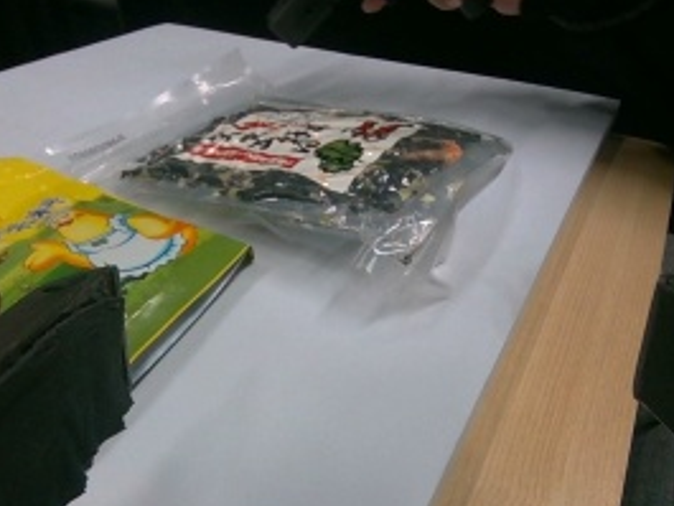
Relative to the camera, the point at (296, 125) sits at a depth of 0.335 m.
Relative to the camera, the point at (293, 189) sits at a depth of 0.276 m.
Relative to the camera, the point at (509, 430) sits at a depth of 0.221 m.
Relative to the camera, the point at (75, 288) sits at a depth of 0.082 m.
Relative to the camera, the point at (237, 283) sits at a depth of 0.262 m.
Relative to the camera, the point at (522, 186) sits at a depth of 0.345 m.
